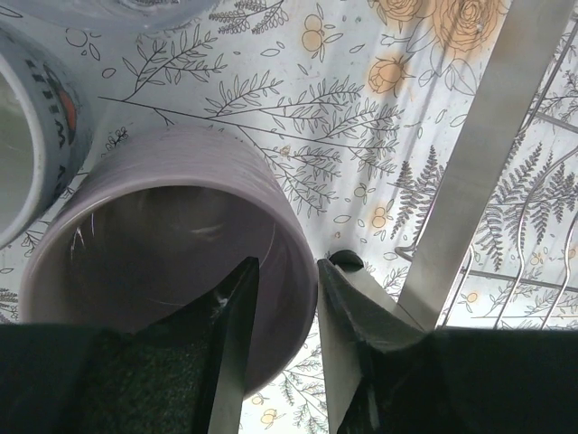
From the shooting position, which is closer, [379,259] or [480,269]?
[379,259]

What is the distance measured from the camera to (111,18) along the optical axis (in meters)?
0.15

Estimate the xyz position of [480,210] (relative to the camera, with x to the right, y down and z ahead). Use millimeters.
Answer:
(74, -5, 136)

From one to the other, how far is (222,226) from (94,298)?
0.228ft

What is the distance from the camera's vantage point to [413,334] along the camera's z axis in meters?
0.07

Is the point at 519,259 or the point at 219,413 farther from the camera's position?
the point at 519,259

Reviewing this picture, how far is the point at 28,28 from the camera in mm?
145

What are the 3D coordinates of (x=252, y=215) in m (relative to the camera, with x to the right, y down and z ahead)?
(-0.020, -0.003, 0.182)

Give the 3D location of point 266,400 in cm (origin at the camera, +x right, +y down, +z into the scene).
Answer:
(-1.7, 12.4, 24.3)

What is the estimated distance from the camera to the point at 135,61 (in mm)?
158

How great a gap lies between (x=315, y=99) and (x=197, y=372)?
0.506ft

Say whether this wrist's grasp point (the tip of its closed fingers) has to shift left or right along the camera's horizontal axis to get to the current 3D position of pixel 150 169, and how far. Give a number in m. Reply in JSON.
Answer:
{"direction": "left", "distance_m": 0.037}

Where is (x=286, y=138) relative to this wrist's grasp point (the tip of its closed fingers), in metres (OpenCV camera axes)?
(0.001, -0.062, 0.037)

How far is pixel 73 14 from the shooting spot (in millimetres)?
147

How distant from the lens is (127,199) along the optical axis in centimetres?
16.4

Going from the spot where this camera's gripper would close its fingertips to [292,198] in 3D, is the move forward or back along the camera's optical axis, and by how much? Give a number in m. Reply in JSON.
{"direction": "forward", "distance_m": 0.048}

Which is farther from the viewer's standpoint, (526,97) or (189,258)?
(189,258)

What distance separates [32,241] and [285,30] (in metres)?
0.16

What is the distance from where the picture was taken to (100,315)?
0.442ft

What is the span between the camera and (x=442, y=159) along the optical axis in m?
0.21

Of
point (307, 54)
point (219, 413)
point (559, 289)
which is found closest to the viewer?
point (219, 413)

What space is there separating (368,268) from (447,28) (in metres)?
0.14

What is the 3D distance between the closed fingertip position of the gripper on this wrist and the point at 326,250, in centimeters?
7.0

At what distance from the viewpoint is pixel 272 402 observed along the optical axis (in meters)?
0.24

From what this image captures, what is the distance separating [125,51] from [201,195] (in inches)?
2.87

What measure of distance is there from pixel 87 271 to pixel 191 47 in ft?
0.36

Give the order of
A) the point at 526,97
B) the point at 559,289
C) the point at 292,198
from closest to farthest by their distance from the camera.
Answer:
the point at 526,97 < the point at 292,198 < the point at 559,289
